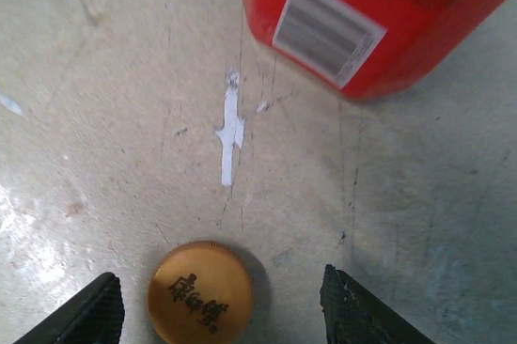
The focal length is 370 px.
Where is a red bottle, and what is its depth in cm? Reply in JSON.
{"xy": [367, 9], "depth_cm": 7.8}
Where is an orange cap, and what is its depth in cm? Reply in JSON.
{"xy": [198, 297], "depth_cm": 10.1}
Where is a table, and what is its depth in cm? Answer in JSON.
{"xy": [28, 84], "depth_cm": 12.3}
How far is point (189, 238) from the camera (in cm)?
11.4
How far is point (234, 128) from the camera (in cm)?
12.0
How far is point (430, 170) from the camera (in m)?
0.12
